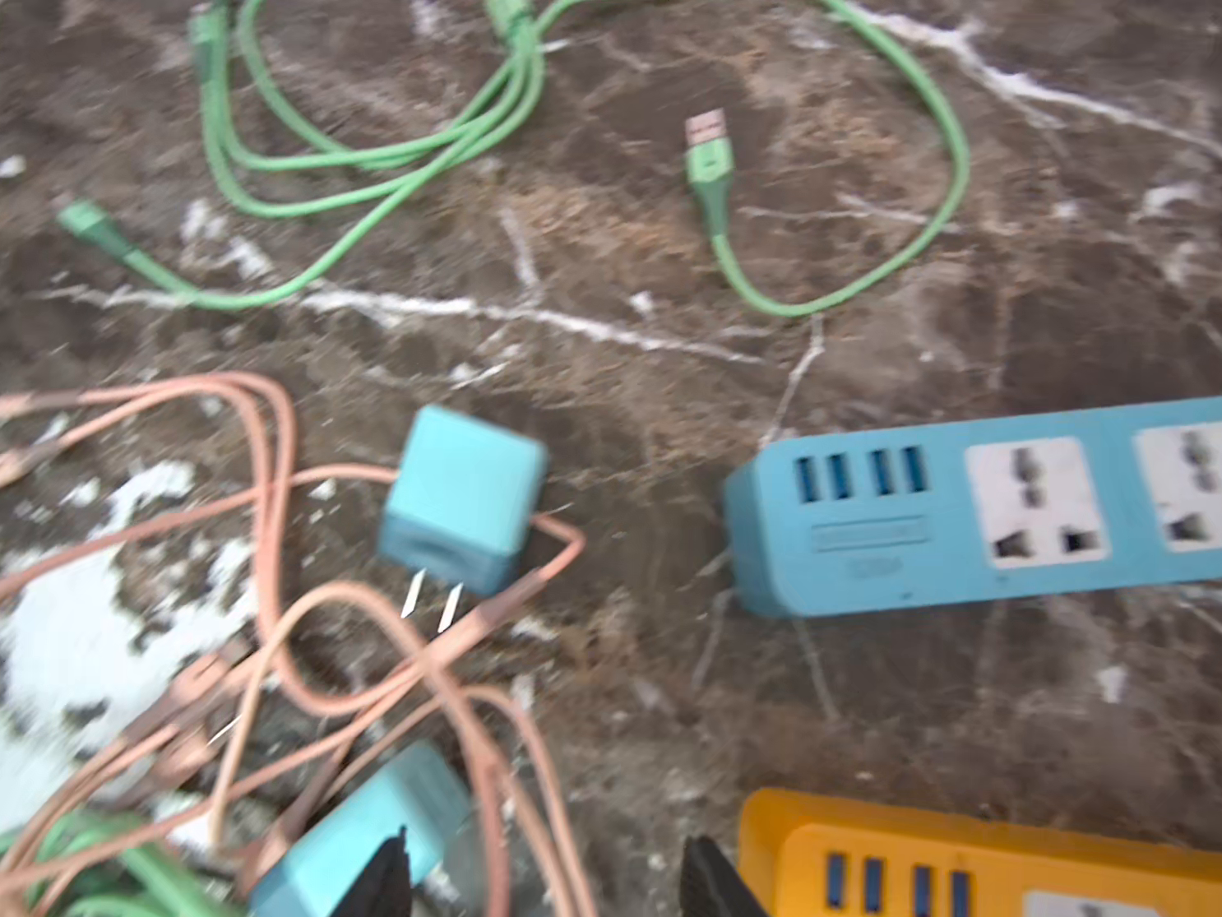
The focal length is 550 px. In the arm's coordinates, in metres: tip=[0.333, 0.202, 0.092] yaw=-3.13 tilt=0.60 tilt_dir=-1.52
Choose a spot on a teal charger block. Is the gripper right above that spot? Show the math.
Teal charger block: at (469, 484)
Where the gripper would land: (552, 701)
Gap right in the picture ≈ -0.025 m
Gap up in the picture ≈ 0.062 m
Picture right, in the arm's axes = (cos(yaw), sin(yaw)) = (cos(-3.13), sin(-3.13)) = (-1.000, -0.012)
Picture up, in the arm's axes = (-sin(yaw), cos(yaw)) = (0.012, -1.000)
Move = gap right · picture right + gap up · picture up = -0.025 · (-1.000, -0.012) + 0.062 · (0.012, -1.000) = (0.026, -0.062) m
Goal = tip + move = (0.333, 0.202) + (0.026, -0.062) = (0.359, 0.140) m
Distance to move = √(0.026² + (-0.062)²) = 0.067 m
Lined up (within 0.02 m)? 0.067 ≥ 0.02, so no
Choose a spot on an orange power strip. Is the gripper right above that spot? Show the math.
Orange power strip: at (902, 896)
Where the gripper would land: (552, 701)
Gap right in the picture ≈ 0.090 m
Gap up in the picture ≈ -0.037 m
Picture right, in the arm's axes = (cos(yaw), sin(yaw)) = (cos(-3.13), sin(-3.13)) = (-1.000, -0.012)
Picture up, in the arm's axes = (-sin(yaw), cos(yaw)) = (0.012, -1.000)
Move = gap right · picture right + gap up · picture up = 0.090 · (-1.000, -0.012) + (-0.037) · (0.012, -1.000) = (-0.090, 0.036) m
Goal = tip + move = (0.333, 0.202) + (-0.090, 0.036) = (0.243, 0.238) m
Distance to move = √((-0.090)² + 0.036²) = 0.097 m
Lined up (within 0.02 m)? 0.097 ≥ 0.02, so no
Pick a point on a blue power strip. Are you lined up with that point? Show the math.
Blue power strip: at (1176, 491)
Where the gripper would land: (552, 701)
Gap right in the picture ≈ 0.179 m
Gap up in the picture ≈ 0.062 m
Picture right, in the arm's axes = (cos(yaw), sin(yaw)) = (cos(-3.13), sin(-3.13)) = (-1.000, -0.012)
Picture up, in the arm's axes = (-sin(yaw), cos(yaw)) = (0.012, -1.000)
Move = gap right · picture right + gap up · picture up = 0.179 · (-1.000, -0.012) + 0.062 · (0.012, -1.000) = (-0.178, -0.064) m
Goal = tip + move = (0.333, 0.202) + (-0.178, -0.064) = (0.155, 0.138) m
Distance to move = √((-0.178)² + (-0.064)²) = 0.189 m
Lined up (within 0.02 m)? 0.189 ≥ 0.02, so no
